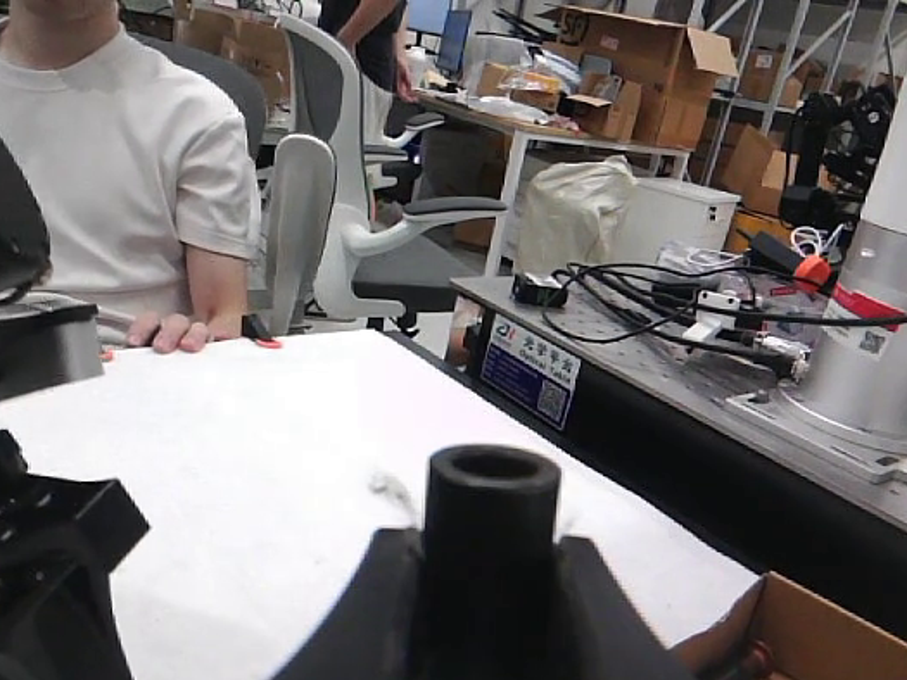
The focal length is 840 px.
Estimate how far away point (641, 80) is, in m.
3.575
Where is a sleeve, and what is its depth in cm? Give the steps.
Position in the image: (216, 182)
Edge pixels: (215, 250), (223, 118)
Apparent size = √((223 − 215)² + (250 − 118)²) = 132 px
True size ≈ 13.9 cm
Depth = focal length × true size ÷ apparent size = 840 × 13.9 ÷ 132 = 88.5 cm
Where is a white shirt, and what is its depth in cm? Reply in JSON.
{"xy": [125, 138], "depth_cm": 85.8}
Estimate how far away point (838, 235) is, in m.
1.018
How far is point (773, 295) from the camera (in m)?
0.748
